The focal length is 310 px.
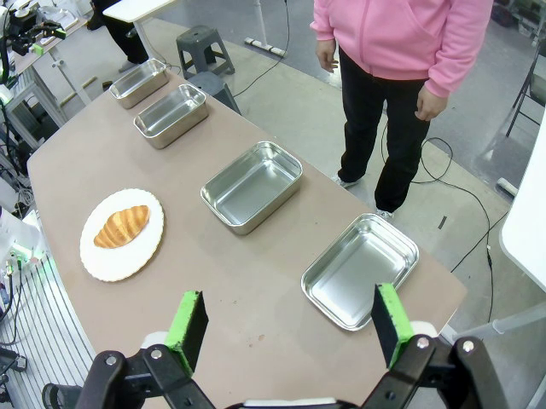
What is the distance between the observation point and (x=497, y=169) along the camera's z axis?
1583mm

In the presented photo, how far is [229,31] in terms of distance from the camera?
2.79 m

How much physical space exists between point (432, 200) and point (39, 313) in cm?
184.0

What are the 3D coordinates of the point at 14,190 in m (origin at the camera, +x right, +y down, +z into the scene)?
(-2.064, -0.166, 1.826)

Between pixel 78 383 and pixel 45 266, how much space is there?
39.6cm

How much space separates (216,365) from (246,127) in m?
0.53

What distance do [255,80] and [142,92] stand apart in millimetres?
1628

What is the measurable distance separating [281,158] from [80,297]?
53.1cm

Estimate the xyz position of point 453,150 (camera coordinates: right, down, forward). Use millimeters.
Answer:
(1147, -387, 1698)

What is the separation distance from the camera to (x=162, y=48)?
2.83 metres

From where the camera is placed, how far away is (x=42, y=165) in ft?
2.60

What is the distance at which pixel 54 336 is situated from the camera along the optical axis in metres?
0.66

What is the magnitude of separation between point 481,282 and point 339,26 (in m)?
1.36

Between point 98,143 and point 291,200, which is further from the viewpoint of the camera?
point 98,143

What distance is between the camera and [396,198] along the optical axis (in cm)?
139.4

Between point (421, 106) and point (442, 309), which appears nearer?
point (442, 309)

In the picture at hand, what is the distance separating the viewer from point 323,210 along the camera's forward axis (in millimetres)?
588

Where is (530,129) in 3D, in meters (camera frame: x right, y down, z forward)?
(1.973, -0.624, 1.700)

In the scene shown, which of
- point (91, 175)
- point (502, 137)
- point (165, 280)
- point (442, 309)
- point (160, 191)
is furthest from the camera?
point (502, 137)

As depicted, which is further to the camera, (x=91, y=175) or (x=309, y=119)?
(x=309, y=119)

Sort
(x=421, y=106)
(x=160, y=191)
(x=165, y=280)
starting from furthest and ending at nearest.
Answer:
(x=421, y=106) → (x=160, y=191) → (x=165, y=280)

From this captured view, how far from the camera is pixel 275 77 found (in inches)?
89.41

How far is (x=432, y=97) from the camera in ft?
2.42
